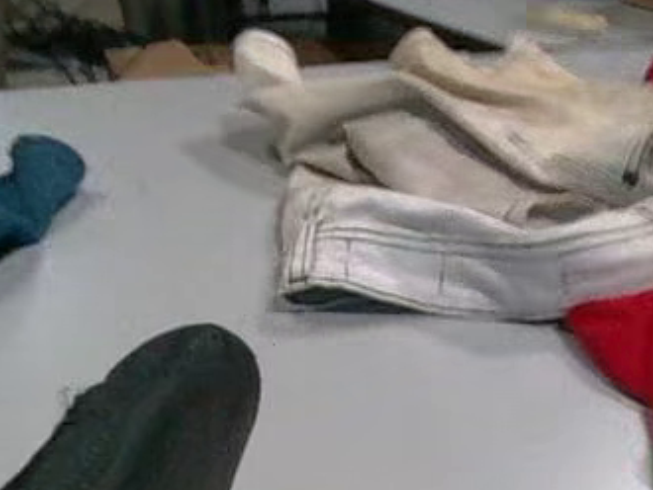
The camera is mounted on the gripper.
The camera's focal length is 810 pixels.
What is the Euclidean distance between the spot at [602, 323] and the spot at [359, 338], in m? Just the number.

0.101

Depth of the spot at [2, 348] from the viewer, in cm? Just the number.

33.9

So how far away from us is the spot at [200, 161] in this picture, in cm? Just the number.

54.8

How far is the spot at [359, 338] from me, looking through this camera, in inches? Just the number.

13.2

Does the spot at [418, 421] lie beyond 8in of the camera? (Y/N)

Y

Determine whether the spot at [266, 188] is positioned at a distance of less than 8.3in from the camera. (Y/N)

N

